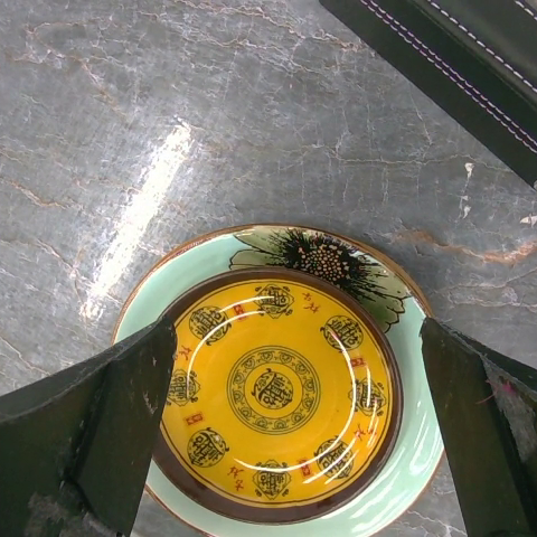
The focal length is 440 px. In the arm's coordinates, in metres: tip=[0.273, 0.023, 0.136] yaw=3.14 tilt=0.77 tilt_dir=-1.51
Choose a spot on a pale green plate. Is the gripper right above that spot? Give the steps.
Pale green plate: at (358, 269)
Where the gripper would land: (308, 291)
Error right in the picture ≈ 0.027 m
Error up in the picture ≈ 0.011 m
Picture right, in the arm's axes = (cos(yaw), sin(yaw)) = (cos(3.14), sin(3.14)) = (-1.000, 0.002)
Picture up, in the arm's axes = (-sin(yaw), cos(yaw)) = (-0.002, -1.000)
Move = error right × picture right + error up × picture up = 0.027 × (-1.000, 0.002) + 0.011 × (-0.002, -1.000) = (-0.027, -0.011) m
Goal = tip + move = (0.273, 0.023) + (-0.027, -0.011) = (0.246, 0.012) m
Length of the move = √((-0.027)² + (-0.011)²) = 0.029 m
Lined up (within 0.02 m)? 0.029 ≥ 0.02, so no
